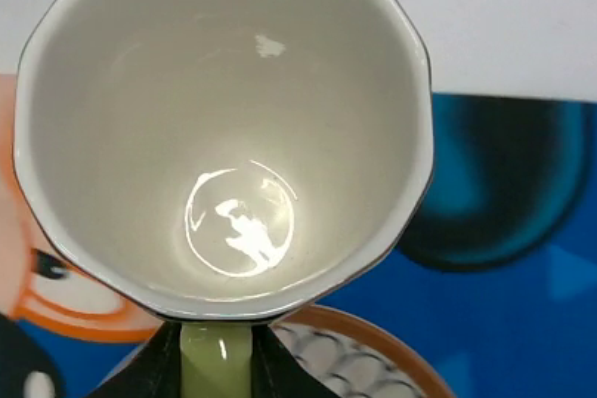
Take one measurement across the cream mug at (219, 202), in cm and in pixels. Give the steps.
Real span ≈ 7.9 cm
Opposite edges: (90, 274), (429, 87)
Span in the image = √((429 − 90)² + (274 − 87)²) = 387 px
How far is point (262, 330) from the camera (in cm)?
13.2
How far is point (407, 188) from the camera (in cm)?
11.7
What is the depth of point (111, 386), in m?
0.099
